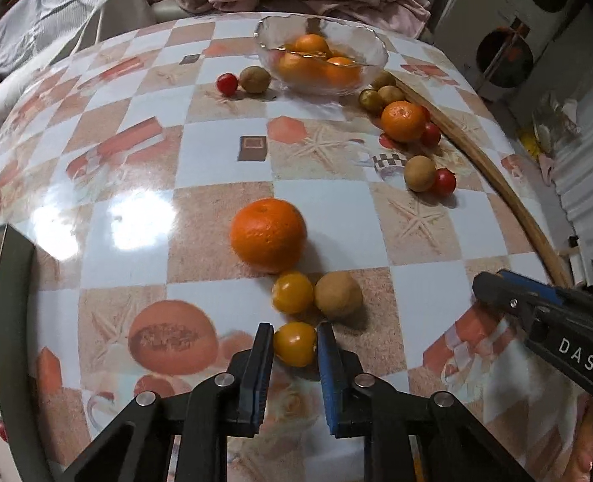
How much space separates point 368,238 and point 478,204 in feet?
0.414

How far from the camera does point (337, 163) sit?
0.180 meters

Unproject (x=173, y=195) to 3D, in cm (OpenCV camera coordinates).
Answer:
(-8.0, -3.1, 15.4)

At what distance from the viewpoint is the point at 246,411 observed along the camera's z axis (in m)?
0.061

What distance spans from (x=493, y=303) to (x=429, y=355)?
52 millimetres

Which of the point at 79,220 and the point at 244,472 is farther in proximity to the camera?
the point at 79,220

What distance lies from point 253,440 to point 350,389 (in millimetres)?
77

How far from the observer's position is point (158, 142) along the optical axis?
0.170 metres

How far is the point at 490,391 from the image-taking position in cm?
12.5

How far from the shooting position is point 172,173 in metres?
0.160

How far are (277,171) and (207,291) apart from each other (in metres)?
0.090

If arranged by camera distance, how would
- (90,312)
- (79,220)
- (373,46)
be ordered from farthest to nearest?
(373,46) → (79,220) → (90,312)

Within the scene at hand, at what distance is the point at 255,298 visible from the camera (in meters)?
0.135

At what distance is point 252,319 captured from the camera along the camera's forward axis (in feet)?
0.428

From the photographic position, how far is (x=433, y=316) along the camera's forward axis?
5.64 inches

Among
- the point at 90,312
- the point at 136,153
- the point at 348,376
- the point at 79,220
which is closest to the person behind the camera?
the point at 348,376

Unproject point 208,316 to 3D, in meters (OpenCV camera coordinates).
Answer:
(-0.047, 0.039, 0.128)

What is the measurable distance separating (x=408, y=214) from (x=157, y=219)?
0.550 feet

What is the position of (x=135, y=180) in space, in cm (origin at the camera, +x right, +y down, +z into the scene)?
(-11.3, -4.5, 15.5)

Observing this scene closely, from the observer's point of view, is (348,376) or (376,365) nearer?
(348,376)

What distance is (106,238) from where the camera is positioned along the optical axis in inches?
5.36

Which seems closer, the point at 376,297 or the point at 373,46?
the point at 376,297

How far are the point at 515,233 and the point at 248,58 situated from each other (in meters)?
0.328
